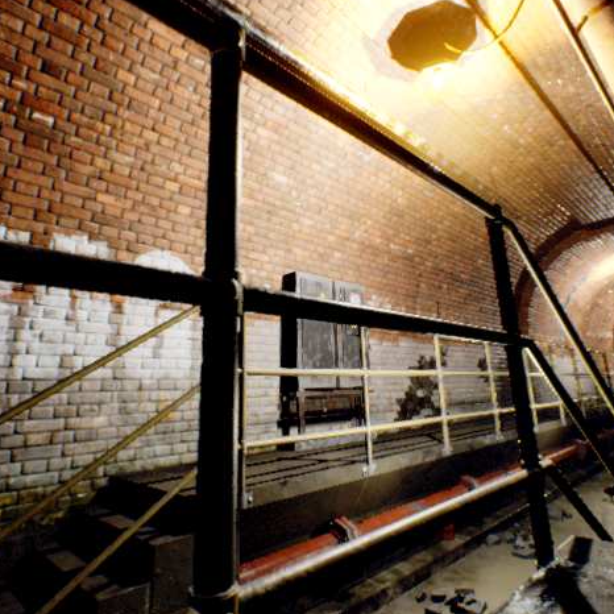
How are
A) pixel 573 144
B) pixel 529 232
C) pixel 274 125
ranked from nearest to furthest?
pixel 274 125
pixel 573 144
pixel 529 232

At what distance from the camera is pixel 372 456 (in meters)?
3.78

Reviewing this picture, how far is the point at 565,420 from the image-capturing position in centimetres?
698

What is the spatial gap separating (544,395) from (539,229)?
4391 mm

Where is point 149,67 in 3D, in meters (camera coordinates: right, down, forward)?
(-1.32, -2.02, 3.50)

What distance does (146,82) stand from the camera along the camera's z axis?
3554mm

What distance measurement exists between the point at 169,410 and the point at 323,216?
3.49 metres

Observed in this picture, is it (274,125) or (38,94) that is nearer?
(38,94)

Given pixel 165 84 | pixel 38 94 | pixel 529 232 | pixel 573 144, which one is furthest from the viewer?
pixel 529 232

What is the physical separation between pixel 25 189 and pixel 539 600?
3.90 metres

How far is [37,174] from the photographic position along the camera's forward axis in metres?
3.35

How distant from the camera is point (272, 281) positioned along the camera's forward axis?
488 centimetres

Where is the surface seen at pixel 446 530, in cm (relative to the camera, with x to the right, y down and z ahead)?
(136, 215, 415)

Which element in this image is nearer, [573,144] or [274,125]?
[274,125]

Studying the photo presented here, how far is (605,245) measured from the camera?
979 cm

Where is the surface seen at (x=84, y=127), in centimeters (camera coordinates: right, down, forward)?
(-181, -148, 346)

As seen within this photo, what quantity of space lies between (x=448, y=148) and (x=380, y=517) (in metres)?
4.60

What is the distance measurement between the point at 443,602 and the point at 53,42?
5.06 meters

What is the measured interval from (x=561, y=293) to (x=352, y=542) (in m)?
12.7

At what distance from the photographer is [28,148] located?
3.28m

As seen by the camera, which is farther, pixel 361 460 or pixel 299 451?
pixel 299 451

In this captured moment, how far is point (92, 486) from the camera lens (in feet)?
11.2

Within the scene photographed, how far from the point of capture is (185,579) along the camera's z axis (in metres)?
2.38
